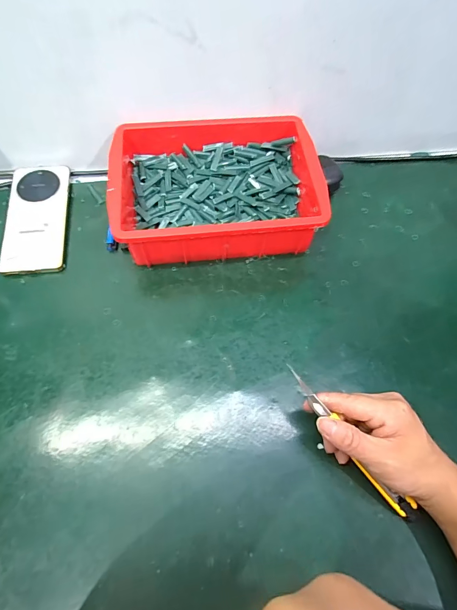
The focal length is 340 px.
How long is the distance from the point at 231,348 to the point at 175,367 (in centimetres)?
6.6

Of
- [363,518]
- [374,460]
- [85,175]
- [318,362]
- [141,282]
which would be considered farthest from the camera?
[85,175]

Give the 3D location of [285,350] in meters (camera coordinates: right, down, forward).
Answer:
(0.065, 0.052, 0.381)

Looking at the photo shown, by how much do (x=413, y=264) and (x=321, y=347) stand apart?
17.4 centimetres

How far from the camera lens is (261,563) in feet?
0.964

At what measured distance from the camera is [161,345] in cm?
38.1

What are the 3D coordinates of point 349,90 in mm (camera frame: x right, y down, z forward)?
(150, -265, 417)

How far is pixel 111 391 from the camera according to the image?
0.359 metres

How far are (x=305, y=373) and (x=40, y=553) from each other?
0.298 m

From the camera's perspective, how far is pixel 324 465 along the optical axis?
1.087ft

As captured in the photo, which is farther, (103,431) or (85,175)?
(85,175)

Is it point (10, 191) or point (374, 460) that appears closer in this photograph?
point (374, 460)

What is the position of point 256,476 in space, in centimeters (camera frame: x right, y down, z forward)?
(2.7, 16.6, 32.6)

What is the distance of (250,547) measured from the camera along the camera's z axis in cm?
29.9

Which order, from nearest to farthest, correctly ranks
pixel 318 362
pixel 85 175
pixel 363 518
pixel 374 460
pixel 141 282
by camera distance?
pixel 374 460 < pixel 363 518 < pixel 318 362 < pixel 141 282 < pixel 85 175

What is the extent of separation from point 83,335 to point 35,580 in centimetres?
22.2

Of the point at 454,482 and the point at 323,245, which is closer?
the point at 454,482

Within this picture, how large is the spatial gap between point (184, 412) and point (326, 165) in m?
0.377

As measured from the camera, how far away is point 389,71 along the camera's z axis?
1.314 ft

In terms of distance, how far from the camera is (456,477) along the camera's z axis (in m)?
0.283

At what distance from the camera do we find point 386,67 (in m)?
0.394

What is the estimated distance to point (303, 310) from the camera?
40.4 centimetres

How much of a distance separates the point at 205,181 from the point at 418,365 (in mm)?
344
